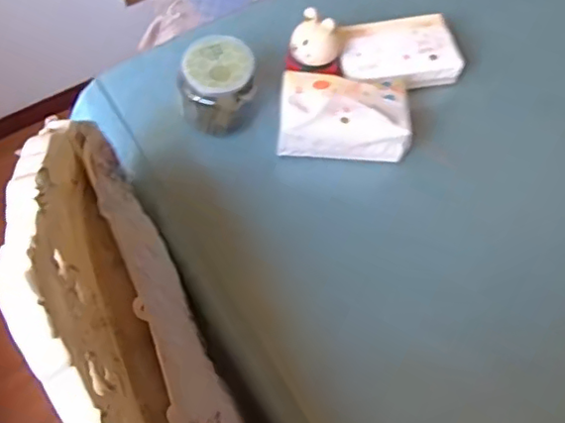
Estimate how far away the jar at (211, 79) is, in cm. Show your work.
Edges: (215, 35), (215, 135)
True size ~ 13.1 cm
Size in pixels = 135 - 35 = 100 px
Focal length ~ 600 px
Distance = focal length * true size / size in pixels = 600 * 13.1 / 100 = 78.6 cm
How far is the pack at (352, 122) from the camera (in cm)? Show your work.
Edges: (280, 113), (411, 122)
True size ~ 16.7 cm
Size in pixels = sqrt((411 - 280)**2 + (122 - 113)**2) = 131 px
Distance = focal length * true size / size in pixels = 600 * 16.7 / 131 = 76.5 cm
